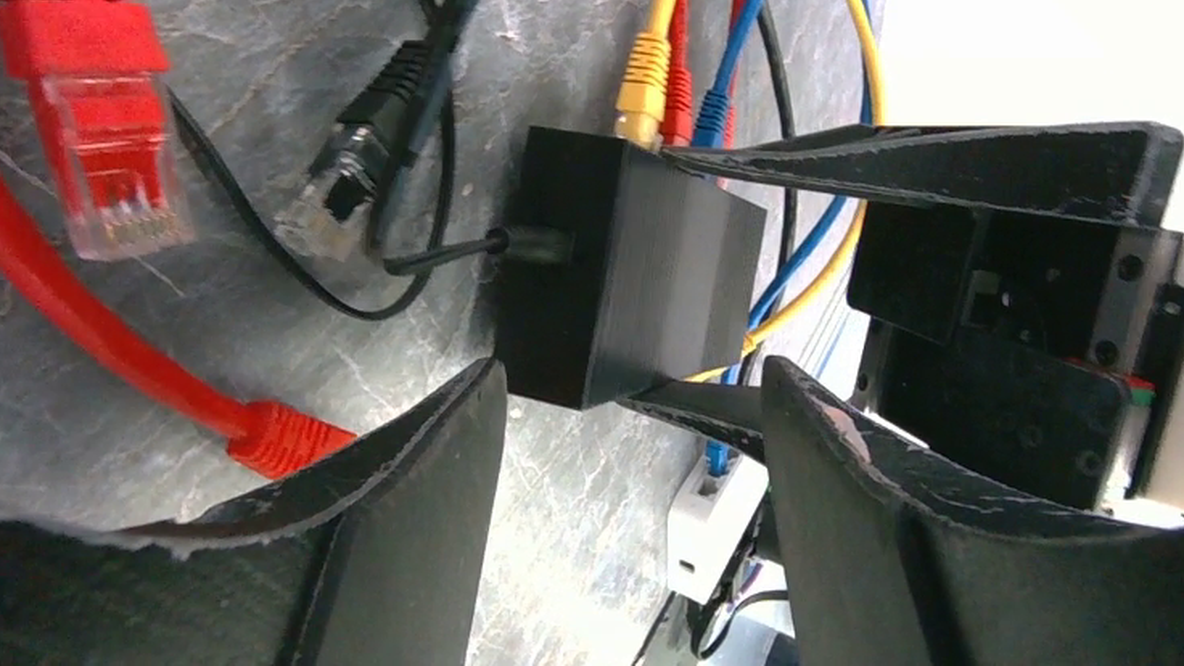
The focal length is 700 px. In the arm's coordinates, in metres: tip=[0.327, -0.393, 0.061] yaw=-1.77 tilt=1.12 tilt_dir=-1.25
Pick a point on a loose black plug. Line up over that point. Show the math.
Loose black plug: pixel (372, 135)
Spot straight below the gripper: (451, 318)
Offset right in the picture ≈ -0.030 m
Offset up in the picture ≈ 0.053 m
Picture right, in the arm's axes = (cos(yaw), sin(yaw)) = (cos(-1.77), sin(-1.77)) = (-0.198, -0.980)
Picture up, in the arm's axes = (-sin(yaw), cos(yaw)) = (0.980, -0.198)
Move = offset right × picture right + offset up × picture up = -0.030 × (-0.198, -0.980) + 0.053 × (0.980, -0.198) = (0.058, 0.019) m
Goal = tip + move = (0.327, -0.393) + (0.058, 0.019) = (0.385, -0.374) m
Distance to move = √(0.058² + 0.019²) = 0.061 m
Lined up before the move (within 0.02 m)? 0.061 ≥ 0.02, so no
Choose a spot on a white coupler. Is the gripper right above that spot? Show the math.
White coupler: pixel (718, 513)
Spot straight below the gripper: (451, 318)
Offset right in the picture ≈ 0.154 m
Offset up in the picture ≈ -0.180 m
Picture right, in the arm's axes = (cos(yaw), sin(yaw)) = (cos(-1.77), sin(-1.77)) = (-0.198, -0.980)
Picture up, in the arm's axes = (-sin(yaw), cos(yaw)) = (0.980, -0.198)
Move = offset right × picture right + offset up × picture up = 0.154 × (-0.198, -0.980) + (-0.180) × (0.980, -0.198) = (-0.207, -0.115) m
Goal = tip + move = (0.327, -0.393) + (-0.207, -0.115) = (0.120, -0.508) m
Distance to move = √((-0.207)² + (-0.115)²) = 0.237 m
Lined up (within 0.02 m)? 0.237 ≥ 0.02, so no
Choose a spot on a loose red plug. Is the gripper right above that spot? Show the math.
Loose red plug: pixel (98, 135)
Spot straight below the gripper: (451, 318)
Offset right in the picture ≈ -0.071 m
Offset up in the picture ≈ 0.061 m
Picture right, in the arm's axes = (cos(yaw), sin(yaw)) = (cos(-1.77), sin(-1.77)) = (-0.198, -0.980)
Picture up, in the arm's axes = (-sin(yaw), cos(yaw)) = (0.980, -0.198)
Move = offset right × picture right + offset up × picture up = -0.071 × (-0.198, -0.980) + 0.061 × (0.980, -0.198) = (0.074, 0.058) m
Goal = tip + move = (0.327, -0.393) + (0.074, 0.058) = (0.401, -0.335) m
Distance to move = √(0.074² + 0.058²) = 0.094 m
Lined up (within 0.02 m)? 0.094 ≥ 0.02, so no
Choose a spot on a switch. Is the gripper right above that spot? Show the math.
Switch: pixel (629, 272)
Spot straight below the gripper: (451, 318)
Offset right in the picture ≈ 0.034 m
Offset up in the picture ≈ 0.006 m
Picture right, in the arm's axes = (cos(yaw), sin(yaw)) = (cos(-1.77), sin(-1.77)) = (-0.198, -0.980)
Picture up, in the arm's axes = (-sin(yaw), cos(yaw)) = (0.980, -0.198)
Move = offset right × picture right + offset up × picture up = 0.034 × (-0.198, -0.980) + 0.006 × (0.980, -0.198) = (-0.001, -0.035) m
Goal = tip + move = (0.327, -0.393) + (-0.001, -0.035) = (0.326, -0.428) m
Distance to move = √((-0.001)² + (-0.035)²) = 0.035 m
Lined up (within 0.02 m)? 0.035 ≥ 0.02, so no
